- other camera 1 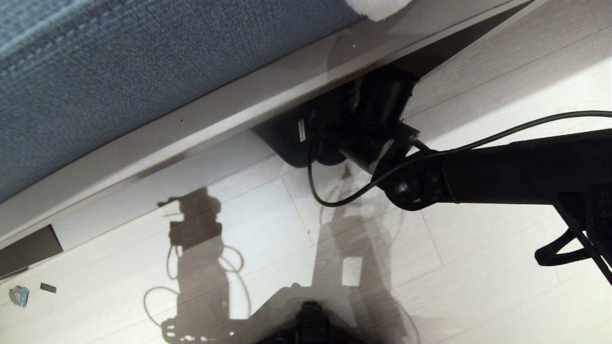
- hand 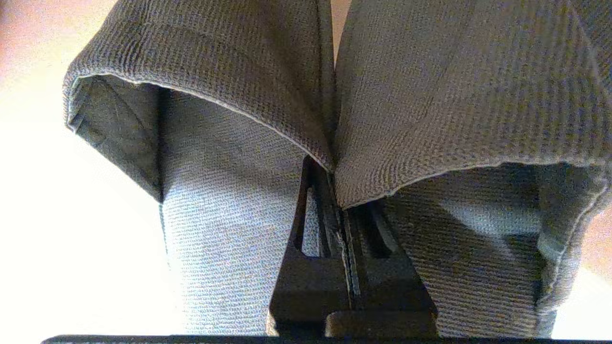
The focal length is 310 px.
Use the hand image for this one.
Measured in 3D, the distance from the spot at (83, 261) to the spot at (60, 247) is 4.7 centimeters.
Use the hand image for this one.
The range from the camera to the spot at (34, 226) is 40.5 centimeters.
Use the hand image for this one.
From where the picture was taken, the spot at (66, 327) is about 34.8 centimeters away.
